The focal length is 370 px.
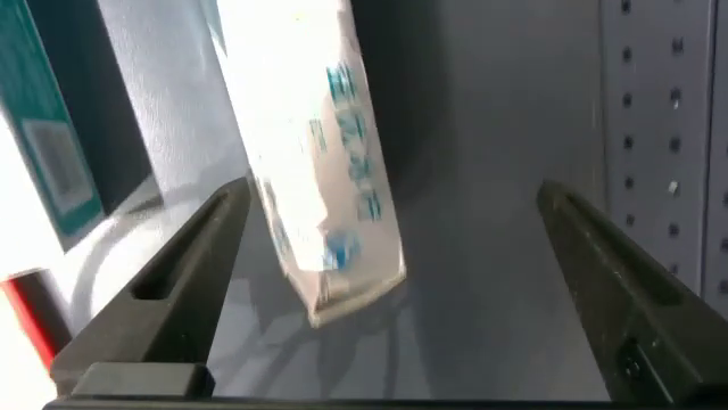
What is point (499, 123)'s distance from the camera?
190mm

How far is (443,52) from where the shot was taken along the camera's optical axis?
171mm

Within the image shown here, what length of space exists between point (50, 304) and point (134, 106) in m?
0.086

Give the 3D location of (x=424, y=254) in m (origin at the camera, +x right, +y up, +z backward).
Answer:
(0.031, -0.025, -0.187)

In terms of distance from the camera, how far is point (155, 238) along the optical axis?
0.482 ft

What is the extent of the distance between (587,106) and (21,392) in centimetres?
29.3

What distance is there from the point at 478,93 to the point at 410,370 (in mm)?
146

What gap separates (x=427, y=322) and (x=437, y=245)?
0.042m

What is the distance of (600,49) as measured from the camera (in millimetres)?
191

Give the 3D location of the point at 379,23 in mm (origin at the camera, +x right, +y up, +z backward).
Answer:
(7, 78, -160)

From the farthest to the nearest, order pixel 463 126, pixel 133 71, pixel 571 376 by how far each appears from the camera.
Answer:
pixel 571 376, pixel 463 126, pixel 133 71

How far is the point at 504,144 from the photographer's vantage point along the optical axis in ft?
0.634

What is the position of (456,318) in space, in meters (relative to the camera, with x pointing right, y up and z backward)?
(0.052, -0.062, -0.204)

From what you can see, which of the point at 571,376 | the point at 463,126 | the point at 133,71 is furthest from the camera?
the point at 571,376

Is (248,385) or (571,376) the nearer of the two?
(248,385)

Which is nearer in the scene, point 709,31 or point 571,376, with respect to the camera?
point 709,31

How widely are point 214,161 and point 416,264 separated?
105 mm

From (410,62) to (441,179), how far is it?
0.057m

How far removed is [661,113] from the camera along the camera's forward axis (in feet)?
0.621

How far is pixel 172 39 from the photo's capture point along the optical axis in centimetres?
13.2

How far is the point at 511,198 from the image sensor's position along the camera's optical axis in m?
0.202

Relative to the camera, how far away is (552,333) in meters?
0.239
